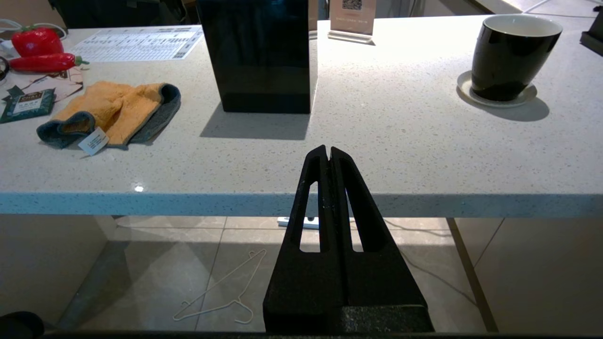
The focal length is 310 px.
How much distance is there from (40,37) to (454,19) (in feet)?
3.032

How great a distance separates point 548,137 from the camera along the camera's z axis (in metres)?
0.392

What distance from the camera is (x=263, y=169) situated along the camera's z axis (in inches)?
14.66

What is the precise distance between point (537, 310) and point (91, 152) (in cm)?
111.7

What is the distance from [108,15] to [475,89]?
3.353 ft

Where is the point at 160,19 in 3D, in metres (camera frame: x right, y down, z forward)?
(-0.436, -0.475, 0.938)

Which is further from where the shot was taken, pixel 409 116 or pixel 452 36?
pixel 452 36

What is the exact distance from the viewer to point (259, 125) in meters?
0.445

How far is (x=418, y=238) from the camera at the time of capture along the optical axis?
135.6cm

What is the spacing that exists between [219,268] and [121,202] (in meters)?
1.016

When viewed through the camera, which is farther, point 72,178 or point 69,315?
point 69,315

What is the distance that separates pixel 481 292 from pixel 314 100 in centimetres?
110.2

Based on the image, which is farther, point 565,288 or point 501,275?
point 501,275

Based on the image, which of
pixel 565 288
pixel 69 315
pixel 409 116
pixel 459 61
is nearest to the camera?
pixel 409 116

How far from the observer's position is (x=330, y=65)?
58.6 centimetres

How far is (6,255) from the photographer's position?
3.242 feet

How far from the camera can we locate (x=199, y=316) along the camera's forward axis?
1.162 m

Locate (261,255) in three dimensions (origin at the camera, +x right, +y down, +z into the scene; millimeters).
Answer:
(-174, 364, 1337)

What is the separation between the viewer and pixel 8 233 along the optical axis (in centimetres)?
99.8

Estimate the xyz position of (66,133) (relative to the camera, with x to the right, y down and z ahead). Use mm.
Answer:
(-326, -53, 420)

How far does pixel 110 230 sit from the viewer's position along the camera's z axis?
1.467 metres

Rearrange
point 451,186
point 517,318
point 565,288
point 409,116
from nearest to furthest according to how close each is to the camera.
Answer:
point 451,186, point 409,116, point 565,288, point 517,318

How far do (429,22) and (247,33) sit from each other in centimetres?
55.7
